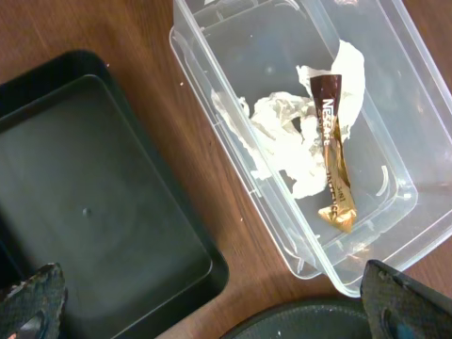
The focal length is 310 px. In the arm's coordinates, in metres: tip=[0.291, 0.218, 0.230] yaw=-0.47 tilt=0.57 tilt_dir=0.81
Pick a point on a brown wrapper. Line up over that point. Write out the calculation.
Brown wrapper: pixel (340, 213)
Going straight down, the gripper lands at: (175, 220)
Gap right in the image ≈ 0.179 m
Gap up in the image ≈ 0.007 m
Image right, in the arm's axes = (cos(yaw), sin(yaw)) = (cos(-0.47), sin(-0.47)) = (0.892, -0.453)
Image up, in the arm's axes = (-sin(yaw), cos(yaw)) = (0.453, 0.892)
Move = gap right × image right + gap up × image up = 0.179 × (0.892, -0.453) + 0.007 × (0.453, 0.892) = (0.163, -0.075) m
Goal = tip + move = (0.291, 0.218) + (0.163, -0.075) = (0.454, 0.143) m
Length of the move = √(0.163² + (-0.075)²) = 0.179 m
Lined up before the move (within 0.02 m)? 0.179 ≥ 0.02, so no
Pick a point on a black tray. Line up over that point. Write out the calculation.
Black tray: pixel (44, 179)
Going straight down, the gripper lands at: (175, 220)
Gap right in the image ≈ -0.133 m
Gap up in the image ≈ 0.041 m
Image right, in the arm's axes = (cos(yaw), sin(yaw)) = (cos(-0.47), sin(-0.47)) = (0.892, -0.453)
Image up, in the arm's axes = (-sin(yaw), cos(yaw)) = (0.453, 0.892)
Move = gap right × image right + gap up × image up = -0.133 × (0.892, -0.453) + 0.041 × (0.453, 0.892) = (-0.100, 0.097) m
Goal = tip + move = (0.291, 0.218) + (-0.100, 0.097) = (0.191, 0.315) m
Length of the move = √((-0.100)² + 0.097²) = 0.139 m
Lined up before the move (within 0.02 m)? 0.139 ≥ 0.02, so no
